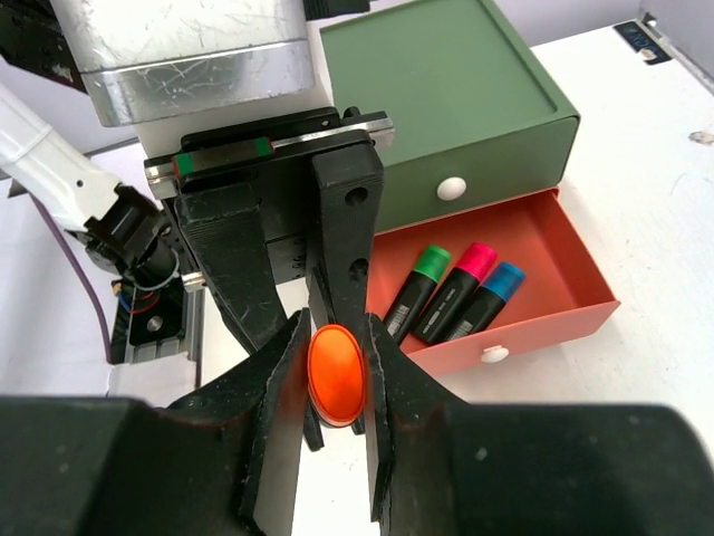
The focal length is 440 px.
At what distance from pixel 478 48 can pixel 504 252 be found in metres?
0.17

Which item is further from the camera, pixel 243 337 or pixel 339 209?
pixel 243 337

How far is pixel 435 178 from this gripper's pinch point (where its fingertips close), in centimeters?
19.3

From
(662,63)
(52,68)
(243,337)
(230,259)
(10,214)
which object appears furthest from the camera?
(10,214)

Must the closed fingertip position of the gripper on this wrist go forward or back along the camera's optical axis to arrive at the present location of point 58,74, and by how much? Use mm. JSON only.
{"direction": "forward", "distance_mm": 34}

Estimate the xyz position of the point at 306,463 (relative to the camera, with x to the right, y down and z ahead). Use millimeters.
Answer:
(-48, 179, 411)

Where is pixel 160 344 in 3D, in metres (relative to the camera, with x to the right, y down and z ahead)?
(-0.231, 0.082, 0.509)

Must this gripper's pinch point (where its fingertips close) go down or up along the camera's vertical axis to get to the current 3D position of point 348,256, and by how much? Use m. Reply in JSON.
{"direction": "up", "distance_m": 0.022}

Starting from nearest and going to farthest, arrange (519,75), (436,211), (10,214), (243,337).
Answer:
(243,337) → (519,75) → (436,211) → (10,214)

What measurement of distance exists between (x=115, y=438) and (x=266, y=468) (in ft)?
0.11

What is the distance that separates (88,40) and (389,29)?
0.34 m

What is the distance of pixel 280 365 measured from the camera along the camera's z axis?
9.6 cm

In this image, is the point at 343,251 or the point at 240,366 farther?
the point at 343,251

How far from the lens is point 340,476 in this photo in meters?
0.40

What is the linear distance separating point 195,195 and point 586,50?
0.68 meters

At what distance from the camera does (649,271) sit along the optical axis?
0.43 meters

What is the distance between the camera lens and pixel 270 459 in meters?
0.07

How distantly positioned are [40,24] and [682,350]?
0.50m

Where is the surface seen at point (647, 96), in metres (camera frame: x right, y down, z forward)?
(0.365, -0.224, 0.543)

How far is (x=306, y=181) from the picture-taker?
12.3 cm

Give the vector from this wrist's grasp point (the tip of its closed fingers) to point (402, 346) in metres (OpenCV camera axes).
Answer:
(0.044, 0.044, 0.220)

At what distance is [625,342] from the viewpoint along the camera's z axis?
1.328ft

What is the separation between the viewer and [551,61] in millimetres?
611

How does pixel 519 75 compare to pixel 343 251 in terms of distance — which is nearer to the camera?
pixel 343 251

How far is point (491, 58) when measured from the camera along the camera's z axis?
1.031ft

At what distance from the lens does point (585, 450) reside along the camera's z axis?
0.105 ft

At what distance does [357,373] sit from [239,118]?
2.91 inches
